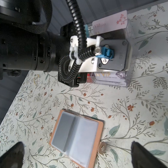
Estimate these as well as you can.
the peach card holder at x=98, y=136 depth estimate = 0.251 m
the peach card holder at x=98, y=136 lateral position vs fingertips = Right by 0.048 m
